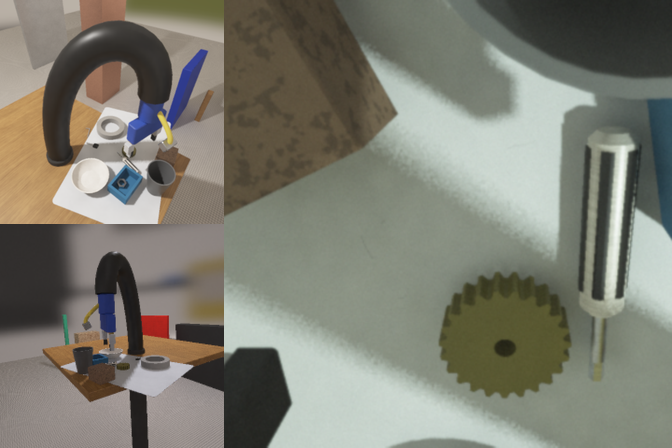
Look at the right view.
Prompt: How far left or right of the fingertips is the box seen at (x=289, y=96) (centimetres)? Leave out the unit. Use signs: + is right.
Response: -5.5

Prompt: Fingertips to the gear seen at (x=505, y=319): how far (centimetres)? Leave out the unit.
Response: 8.3

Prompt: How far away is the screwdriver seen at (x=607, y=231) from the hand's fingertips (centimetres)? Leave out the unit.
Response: 7.8

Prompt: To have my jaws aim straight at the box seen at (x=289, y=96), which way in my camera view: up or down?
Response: up

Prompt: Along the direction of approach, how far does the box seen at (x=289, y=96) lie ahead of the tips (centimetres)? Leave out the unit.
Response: 4.4

